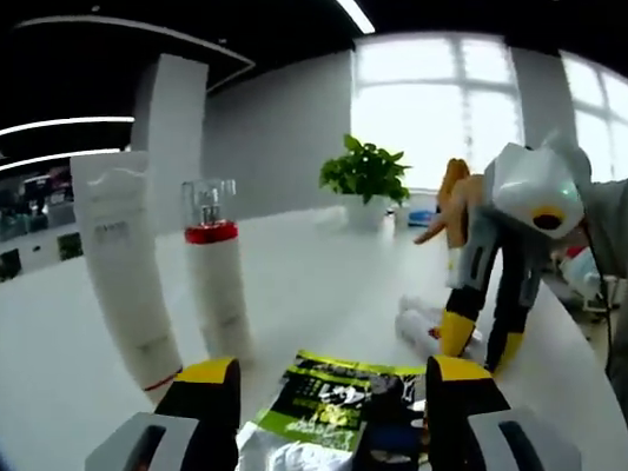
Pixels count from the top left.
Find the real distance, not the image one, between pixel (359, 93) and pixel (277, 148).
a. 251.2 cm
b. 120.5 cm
b
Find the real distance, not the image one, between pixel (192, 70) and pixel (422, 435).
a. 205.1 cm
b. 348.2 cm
b
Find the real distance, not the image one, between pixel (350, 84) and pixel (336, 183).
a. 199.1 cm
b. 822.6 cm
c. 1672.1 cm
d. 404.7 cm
a
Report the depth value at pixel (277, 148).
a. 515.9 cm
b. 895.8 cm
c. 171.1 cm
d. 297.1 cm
d
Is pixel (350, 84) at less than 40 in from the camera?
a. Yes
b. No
b
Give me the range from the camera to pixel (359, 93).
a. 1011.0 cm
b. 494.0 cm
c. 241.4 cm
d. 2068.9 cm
c
